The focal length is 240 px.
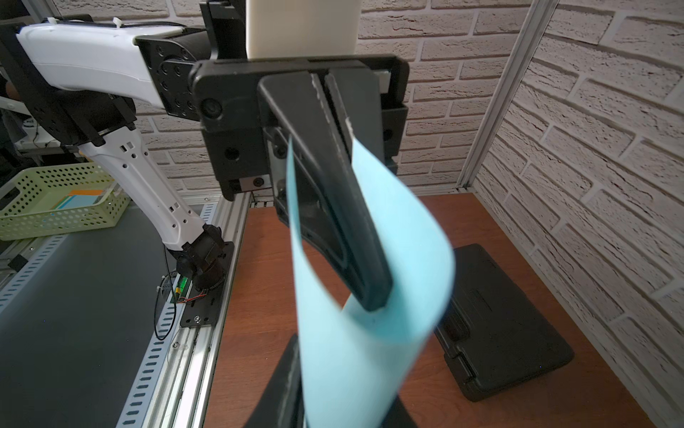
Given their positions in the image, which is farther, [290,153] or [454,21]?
[454,21]

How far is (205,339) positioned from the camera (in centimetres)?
46.7

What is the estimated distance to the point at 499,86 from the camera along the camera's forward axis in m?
0.64

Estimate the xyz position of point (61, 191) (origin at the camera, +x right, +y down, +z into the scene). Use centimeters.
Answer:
(-85.4, -5.7, 75.4)

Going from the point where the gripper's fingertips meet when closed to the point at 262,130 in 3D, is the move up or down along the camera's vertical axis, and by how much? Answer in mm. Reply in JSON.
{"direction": "up", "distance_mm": 87}

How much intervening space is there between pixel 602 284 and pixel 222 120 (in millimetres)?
690

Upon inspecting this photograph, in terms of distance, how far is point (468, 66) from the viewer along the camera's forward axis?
2.004 ft

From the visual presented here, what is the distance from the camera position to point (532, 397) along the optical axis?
398 mm

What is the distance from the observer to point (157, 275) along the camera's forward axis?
565 millimetres

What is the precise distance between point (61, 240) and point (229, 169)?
847 mm

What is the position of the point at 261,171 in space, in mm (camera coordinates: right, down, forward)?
(-38, -20, 131)

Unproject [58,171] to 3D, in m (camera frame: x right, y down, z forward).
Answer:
(-0.834, -0.113, 0.729)

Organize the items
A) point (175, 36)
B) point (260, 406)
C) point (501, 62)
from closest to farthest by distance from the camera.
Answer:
point (260, 406), point (175, 36), point (501, 62)

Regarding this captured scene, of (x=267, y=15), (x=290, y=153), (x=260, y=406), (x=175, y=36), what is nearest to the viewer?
(x=260, y=406)

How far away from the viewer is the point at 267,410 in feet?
0.20

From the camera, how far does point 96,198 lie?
0.73 metres

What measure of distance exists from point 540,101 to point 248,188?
723 mm

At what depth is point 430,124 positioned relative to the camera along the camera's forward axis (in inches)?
27.52

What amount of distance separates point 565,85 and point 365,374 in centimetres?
72.7

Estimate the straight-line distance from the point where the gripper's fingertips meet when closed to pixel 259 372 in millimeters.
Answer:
418

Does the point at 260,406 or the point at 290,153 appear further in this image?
the point at 290,153

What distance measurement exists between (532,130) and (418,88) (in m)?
0.29

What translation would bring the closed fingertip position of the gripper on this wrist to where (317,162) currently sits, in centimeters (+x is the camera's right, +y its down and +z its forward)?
(-0.6, -6.6, -1.3)

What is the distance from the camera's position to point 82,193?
748 mm

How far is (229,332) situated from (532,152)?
2.602 ft

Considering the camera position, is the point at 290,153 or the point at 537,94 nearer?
the point at 290,153

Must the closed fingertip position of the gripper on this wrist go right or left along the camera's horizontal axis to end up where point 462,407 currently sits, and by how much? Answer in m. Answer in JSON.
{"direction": "right", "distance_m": 0.213}
